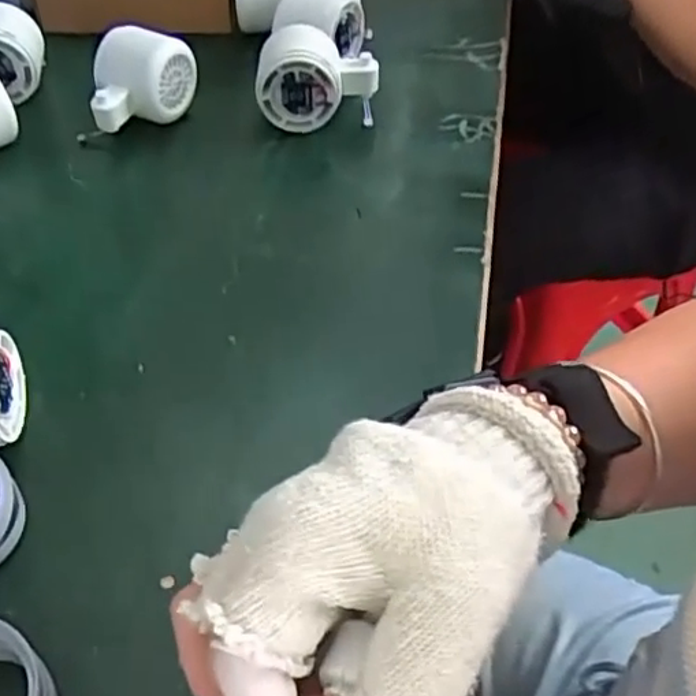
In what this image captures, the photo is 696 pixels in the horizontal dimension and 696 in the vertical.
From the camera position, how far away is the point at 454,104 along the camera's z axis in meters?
0.59

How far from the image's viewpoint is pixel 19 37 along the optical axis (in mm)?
572

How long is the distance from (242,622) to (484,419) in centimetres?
10.0

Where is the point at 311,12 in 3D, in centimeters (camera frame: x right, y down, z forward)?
(-2.8, -25.0, 58.0)

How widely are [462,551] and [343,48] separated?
0.49m

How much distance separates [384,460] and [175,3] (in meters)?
0.56

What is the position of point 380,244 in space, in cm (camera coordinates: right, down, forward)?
(2.0, -6.5, 48.5)

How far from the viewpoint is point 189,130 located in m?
0.57

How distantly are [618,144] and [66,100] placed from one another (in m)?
0.52

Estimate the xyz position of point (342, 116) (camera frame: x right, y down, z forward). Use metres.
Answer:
(-0.005, -0.170, 0.571)

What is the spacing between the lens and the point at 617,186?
79.9 centimetres

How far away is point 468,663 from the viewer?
8.01 inches

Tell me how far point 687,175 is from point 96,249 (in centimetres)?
60.8

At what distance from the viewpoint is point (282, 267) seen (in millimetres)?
471

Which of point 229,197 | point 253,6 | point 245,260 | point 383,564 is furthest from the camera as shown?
point 253,6

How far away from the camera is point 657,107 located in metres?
0.77

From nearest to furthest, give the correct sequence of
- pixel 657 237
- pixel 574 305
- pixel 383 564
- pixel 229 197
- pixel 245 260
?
pixel 383 564, pixel 245 260, pixel 229 197, pixel 657 237, pixel 574 305

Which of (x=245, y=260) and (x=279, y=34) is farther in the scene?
(x=279, y=34)

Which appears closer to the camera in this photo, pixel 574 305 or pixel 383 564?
pixel 383 564

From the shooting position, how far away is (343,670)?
0.22 metres

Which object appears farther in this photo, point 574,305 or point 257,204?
point 574,305

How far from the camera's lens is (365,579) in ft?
0.71
